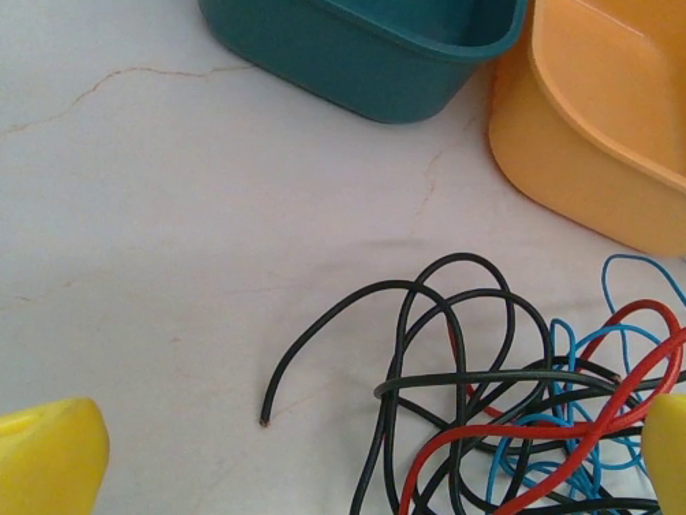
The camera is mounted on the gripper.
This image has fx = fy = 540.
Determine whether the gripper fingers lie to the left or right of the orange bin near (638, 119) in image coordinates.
left
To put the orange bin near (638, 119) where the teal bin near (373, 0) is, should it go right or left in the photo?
left
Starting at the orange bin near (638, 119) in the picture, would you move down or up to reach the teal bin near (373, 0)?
up
